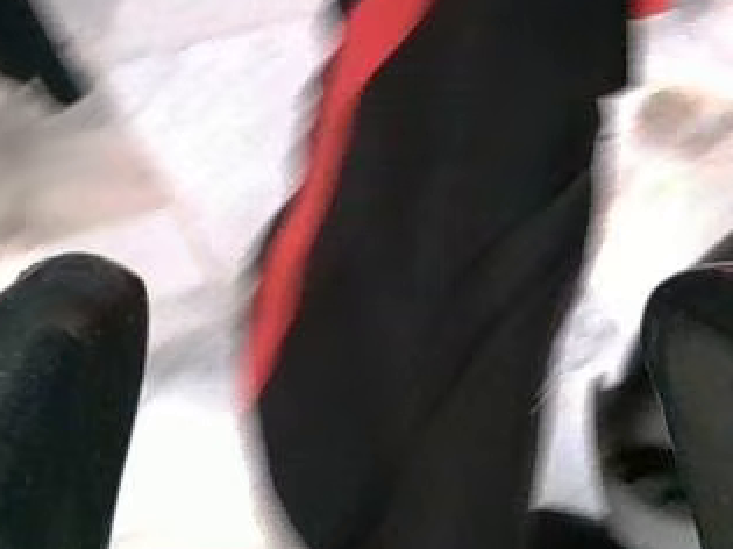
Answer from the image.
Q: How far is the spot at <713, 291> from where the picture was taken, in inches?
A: It's roughly 4 in from the lens.
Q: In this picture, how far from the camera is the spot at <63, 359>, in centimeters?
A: About 8 cm.
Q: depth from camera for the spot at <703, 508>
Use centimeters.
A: 9 cm, roughly.
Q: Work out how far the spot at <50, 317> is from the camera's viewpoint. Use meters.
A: Depth: 0.08 m.
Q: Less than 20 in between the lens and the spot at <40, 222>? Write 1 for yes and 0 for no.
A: 0
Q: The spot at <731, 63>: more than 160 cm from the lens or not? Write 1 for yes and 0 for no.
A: 0
